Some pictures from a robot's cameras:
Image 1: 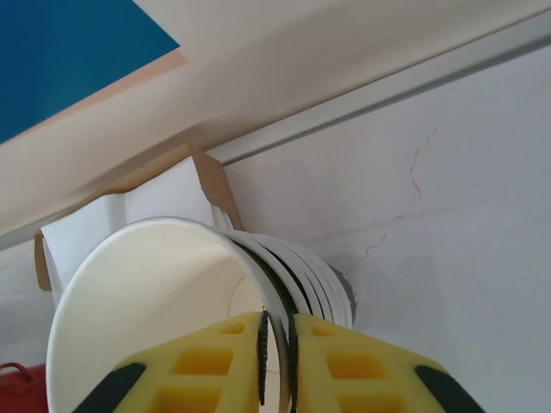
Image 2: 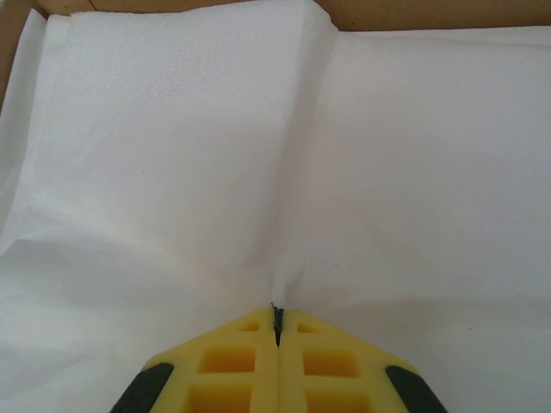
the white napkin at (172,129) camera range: 104 mm
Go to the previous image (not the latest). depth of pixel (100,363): 126 mm
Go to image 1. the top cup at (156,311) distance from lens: 150 mm
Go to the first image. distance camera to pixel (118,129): 306 mm
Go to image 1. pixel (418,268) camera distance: 267 mm
